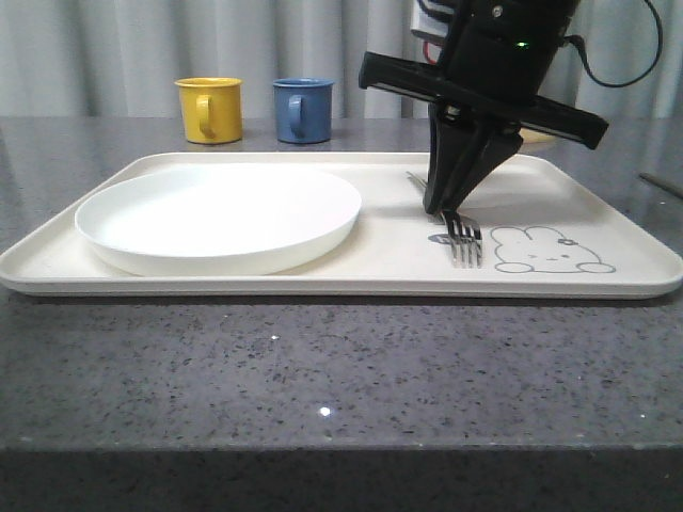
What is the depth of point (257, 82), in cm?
76.1
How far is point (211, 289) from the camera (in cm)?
26.7
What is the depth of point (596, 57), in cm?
74.1
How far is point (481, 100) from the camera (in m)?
0.310
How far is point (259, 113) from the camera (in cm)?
77.5
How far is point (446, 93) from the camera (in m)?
0.312
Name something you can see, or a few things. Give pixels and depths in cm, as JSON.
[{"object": "white round plate", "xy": [131, 217], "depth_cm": 38.1}, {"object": "yellow enamel mug", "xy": [211, 107], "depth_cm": 58.9}, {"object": "blue enamel mug", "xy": [303, 106], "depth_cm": 59.4}]
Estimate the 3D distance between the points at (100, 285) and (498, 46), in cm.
25.3
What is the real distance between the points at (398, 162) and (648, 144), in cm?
50.8
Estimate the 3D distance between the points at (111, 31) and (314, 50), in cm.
31.9
